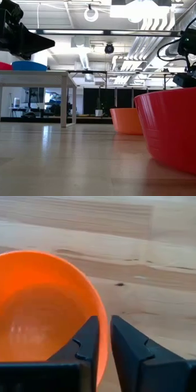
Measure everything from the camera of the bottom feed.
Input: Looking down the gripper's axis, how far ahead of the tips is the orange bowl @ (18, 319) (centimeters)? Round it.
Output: About 4 centimeters.
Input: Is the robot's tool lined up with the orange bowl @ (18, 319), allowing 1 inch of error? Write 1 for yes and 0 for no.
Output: 0
